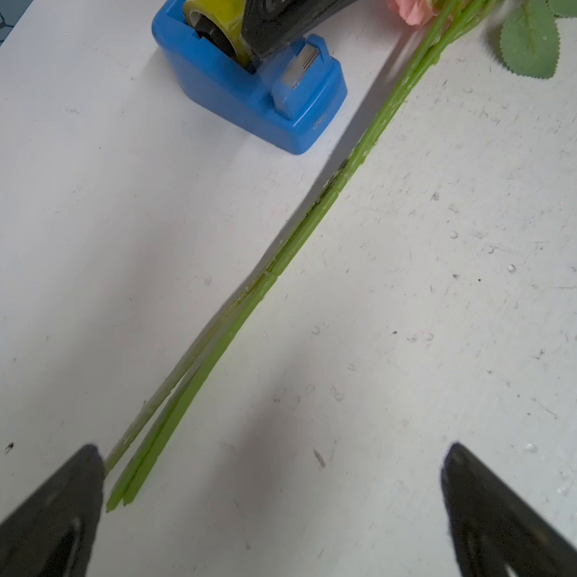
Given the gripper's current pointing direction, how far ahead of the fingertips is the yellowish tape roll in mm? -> 173 millimeters
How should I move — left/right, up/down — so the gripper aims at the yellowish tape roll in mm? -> left 28 millimeters; up 108 millimeters
